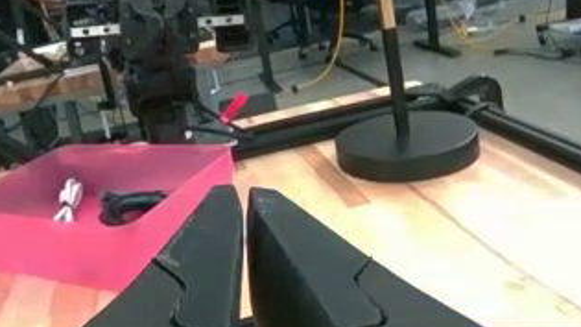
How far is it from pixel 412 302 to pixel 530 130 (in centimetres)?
66.6

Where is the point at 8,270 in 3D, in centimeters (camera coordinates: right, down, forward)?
(-28.0, 10.8, 57.1)

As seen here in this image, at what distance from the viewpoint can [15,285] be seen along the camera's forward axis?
548mm

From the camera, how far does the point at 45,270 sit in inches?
21.40

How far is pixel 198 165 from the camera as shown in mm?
643

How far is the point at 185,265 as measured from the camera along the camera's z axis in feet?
0.245

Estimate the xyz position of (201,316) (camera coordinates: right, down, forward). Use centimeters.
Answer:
(-0.9, 1.6, 6.3)

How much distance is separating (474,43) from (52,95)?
13.911 ft

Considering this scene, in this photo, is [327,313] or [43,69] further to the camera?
[43,69]

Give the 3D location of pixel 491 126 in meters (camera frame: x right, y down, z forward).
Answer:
(0.232, -0.045, 0.749)

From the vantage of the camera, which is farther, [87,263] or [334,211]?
[334,211]

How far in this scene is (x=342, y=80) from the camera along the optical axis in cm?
436.5

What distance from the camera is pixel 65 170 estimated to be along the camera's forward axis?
28.41 inches

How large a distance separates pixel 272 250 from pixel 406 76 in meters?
4.507

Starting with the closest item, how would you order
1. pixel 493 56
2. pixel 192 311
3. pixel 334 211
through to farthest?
1. pixel 192 311
2. pixel 334 211
3. pixel 493 56

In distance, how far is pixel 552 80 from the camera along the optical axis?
4027 mm

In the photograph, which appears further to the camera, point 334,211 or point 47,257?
point 334,211

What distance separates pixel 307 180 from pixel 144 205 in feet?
0.601

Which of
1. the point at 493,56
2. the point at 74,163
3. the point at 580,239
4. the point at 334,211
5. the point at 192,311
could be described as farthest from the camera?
the point at 493,56

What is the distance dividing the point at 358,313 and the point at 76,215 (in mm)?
672

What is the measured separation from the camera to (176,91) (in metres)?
0.731

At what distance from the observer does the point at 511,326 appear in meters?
0.418

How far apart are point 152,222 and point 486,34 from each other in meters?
5.262
